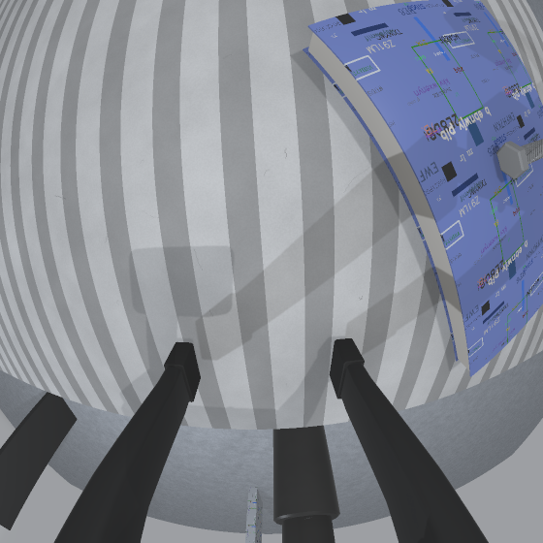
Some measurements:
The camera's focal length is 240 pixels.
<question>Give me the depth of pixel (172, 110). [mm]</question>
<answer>That's 86 mm.</answer>
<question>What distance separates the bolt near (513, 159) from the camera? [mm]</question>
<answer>That's 60 mm.</answer>
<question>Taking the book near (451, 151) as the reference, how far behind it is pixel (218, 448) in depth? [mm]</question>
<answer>Roughly 1075 mm.</answer>
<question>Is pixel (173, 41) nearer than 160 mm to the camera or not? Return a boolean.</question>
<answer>True</answer>
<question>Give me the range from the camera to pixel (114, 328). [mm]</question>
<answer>Approximately 120 mm.</answer>
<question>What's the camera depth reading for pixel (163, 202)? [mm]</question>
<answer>99 mm or so.</answer>
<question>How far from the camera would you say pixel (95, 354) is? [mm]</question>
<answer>It's about 127 mm away.</answer>
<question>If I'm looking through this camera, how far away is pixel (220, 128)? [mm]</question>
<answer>Estimated at 89 mm.</answer>
